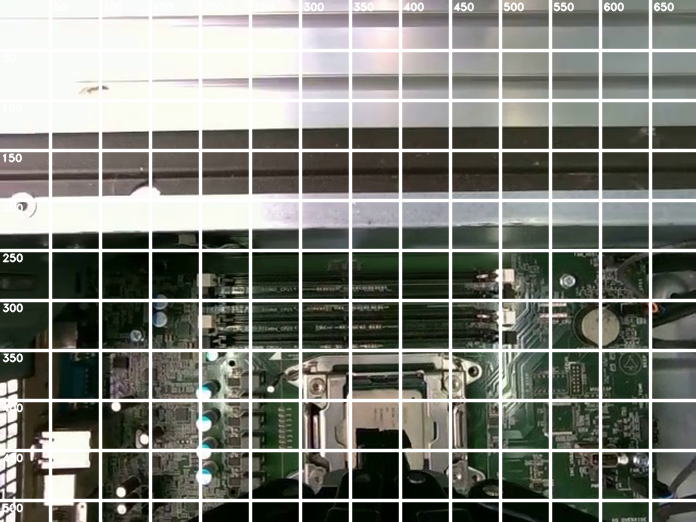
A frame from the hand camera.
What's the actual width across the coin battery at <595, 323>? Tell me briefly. Just about 0.02m.
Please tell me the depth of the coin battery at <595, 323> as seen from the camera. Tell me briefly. Looks like 0.22m.
